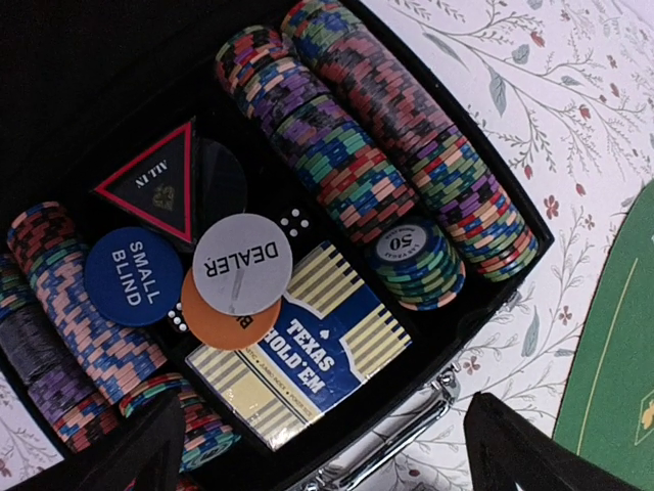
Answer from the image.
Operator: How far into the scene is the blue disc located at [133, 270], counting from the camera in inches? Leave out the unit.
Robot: 5.7
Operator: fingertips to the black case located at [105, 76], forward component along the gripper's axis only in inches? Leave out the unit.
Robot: 3.8
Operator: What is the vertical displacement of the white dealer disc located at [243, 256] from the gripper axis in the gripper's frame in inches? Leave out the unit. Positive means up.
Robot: 0.6
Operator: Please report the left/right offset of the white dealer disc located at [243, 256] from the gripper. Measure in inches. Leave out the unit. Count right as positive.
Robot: -1.4
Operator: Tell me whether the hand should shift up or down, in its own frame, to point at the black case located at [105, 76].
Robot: up
